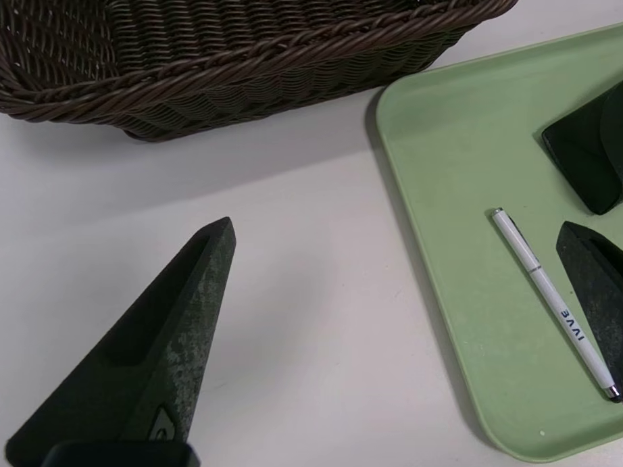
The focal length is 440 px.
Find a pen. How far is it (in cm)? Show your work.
Pixel: (555, 301)
Endpoints: (496, 209), (618, 401)
Span in the image = √((618 - 496)² + (401 - 209)²) = 227 px
Actual span ≈ 13.9 cm
Distance from the camera = focal length × actual span / span in the image = 440 × 13.9 / 227 = 26.9 cm
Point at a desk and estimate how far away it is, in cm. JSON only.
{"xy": [308, 284], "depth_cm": 28.8}
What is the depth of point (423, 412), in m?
0.265
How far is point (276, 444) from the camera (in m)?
0.260
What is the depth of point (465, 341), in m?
0.275
